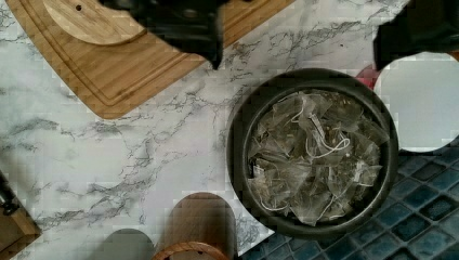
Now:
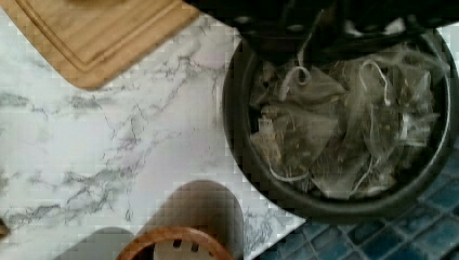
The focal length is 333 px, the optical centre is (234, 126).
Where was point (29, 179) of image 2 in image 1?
[58, 189]
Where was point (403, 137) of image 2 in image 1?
[356, 180]
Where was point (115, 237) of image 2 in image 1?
[131, 237]
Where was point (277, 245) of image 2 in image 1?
[262, 243]
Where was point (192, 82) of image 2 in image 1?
[196, 114]
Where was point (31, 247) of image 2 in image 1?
[60, 245]
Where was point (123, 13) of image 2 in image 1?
[142, 57]
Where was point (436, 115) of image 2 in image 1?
[380, 166]
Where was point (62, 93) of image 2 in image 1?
[87, 120]
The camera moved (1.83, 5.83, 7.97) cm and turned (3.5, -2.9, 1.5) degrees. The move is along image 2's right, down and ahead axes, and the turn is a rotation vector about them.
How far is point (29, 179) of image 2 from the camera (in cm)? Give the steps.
In image 1: (58, 189)
Lens distortion: small
Corrected for the turn = (58, 189) rotated by (-3.5, 2.9, -1.5) degrees = (79, 213)
Parallax in x = 79 − 29 = 50 px
Pixels from centre = 79 − 234 = -155 px
Depth = (focal length × move right − pixels from centre × move ahead) / parallax = (333 × 1.83 − (-155) × 7.97) / 50 = (609.39 − (-1235.35)) / 50 = 1844.74 / 50 = 36.9 cm
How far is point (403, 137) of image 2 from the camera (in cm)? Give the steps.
In image 1: (356, 180)
Lens distortion: small
Corrected for the turn = (356, 180) rotated by (-3.5, 2.9, -1.5) degrees = (379, 199)
Parallax in y = 199 − 137 = 62 px
Pixels from centre = 199 − 126 = 73 px
Depth = (focal length × move down − pixels from centre × move ahead) / parallax = (333 × 5.83 − 73 × 7.97) / 62 = (1941.39 − 581.81) / 62 = 1359.58 / 62 = 21.9 cm
